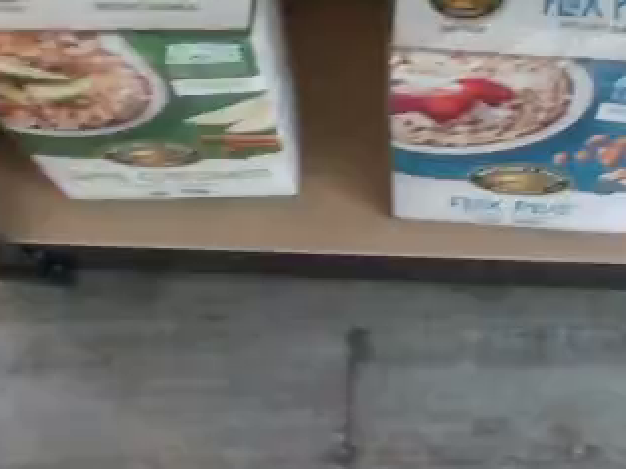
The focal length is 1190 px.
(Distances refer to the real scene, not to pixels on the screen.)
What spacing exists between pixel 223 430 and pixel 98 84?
10.82 inches

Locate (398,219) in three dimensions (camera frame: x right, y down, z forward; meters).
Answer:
(0.047, -0.008, 0.652)

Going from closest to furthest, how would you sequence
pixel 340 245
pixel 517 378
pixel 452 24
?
pixel 452 24 → pixel 340 245 → pixel 517 378

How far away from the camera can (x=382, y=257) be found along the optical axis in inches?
25.83

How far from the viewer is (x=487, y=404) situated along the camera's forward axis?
0.702 m

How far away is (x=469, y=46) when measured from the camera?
0.458 metres

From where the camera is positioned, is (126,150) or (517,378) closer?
(126,150)

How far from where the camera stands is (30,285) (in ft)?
2.446

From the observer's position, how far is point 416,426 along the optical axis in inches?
27.67

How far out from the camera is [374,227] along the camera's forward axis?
654 mm

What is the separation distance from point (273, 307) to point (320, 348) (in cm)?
3.9

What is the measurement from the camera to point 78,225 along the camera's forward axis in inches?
26.27

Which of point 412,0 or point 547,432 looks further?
point 547,432

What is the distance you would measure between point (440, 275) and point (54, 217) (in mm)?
220

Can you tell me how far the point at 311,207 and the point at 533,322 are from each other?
0.159 meters

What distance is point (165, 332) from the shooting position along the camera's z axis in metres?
0.731

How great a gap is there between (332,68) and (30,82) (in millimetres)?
212

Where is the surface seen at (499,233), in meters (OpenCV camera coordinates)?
(0.101, -0.001, 0.644)

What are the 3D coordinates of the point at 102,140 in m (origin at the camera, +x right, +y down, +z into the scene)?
(-0.097, -0.043, 0.567)

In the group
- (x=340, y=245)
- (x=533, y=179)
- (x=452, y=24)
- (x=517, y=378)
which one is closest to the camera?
(x=452, y=24)

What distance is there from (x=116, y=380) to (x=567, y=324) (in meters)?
0.274

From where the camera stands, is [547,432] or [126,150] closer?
[126,150]

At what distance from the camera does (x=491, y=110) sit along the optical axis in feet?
1.656
